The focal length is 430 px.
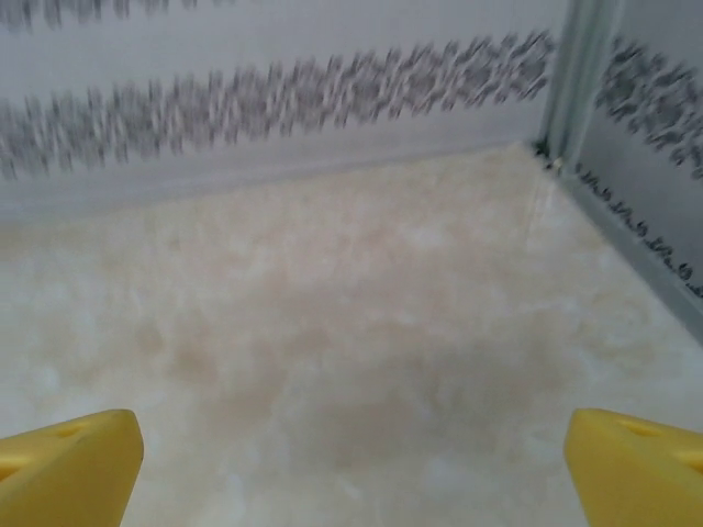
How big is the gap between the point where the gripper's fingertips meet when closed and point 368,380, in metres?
0.191

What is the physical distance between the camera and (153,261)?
385mm

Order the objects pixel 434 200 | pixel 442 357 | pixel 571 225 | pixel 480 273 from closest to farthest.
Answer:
pixel 442 357 < pixel 480 273 < pixel 571 225 < pixel 434 200

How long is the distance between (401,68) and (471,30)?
0.251 ft

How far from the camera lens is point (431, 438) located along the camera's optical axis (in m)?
0.249

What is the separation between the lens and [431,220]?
0.394 meters

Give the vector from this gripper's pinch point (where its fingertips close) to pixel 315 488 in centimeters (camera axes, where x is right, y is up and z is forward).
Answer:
(-2.0, -8.5, 14.1)

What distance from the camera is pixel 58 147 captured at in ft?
1.466

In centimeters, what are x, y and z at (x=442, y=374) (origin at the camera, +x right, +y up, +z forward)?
(5.8, -6.9, 27.8)

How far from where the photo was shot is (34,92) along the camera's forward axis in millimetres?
410

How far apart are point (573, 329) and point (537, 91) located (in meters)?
0.304

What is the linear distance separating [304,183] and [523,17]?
0.895 ft

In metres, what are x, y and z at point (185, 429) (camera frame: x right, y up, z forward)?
(-0.103, -0.100, 0.266)

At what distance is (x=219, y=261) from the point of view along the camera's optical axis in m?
0.377

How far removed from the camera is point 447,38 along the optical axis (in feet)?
1.401

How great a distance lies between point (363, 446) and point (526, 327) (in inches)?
5.48

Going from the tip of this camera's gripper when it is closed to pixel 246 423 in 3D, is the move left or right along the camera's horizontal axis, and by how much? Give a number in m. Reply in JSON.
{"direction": "left", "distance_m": 0.066}

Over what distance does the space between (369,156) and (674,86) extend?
288mm

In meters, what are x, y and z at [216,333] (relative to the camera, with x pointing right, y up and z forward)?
(-0.100, -0.048, 0.320)

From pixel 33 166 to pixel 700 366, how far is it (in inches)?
24.09

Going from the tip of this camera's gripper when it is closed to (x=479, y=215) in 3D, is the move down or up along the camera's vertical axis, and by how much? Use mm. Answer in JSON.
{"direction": "up", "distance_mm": 83}

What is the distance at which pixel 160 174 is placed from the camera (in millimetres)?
482

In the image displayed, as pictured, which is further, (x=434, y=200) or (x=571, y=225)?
(x=434, y=200)

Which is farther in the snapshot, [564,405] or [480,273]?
[480,273]

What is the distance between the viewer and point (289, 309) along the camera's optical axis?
331 millimetres

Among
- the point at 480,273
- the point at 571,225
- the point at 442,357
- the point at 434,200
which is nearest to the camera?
the point at 442,357

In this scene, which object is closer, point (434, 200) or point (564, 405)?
point (564, 405)
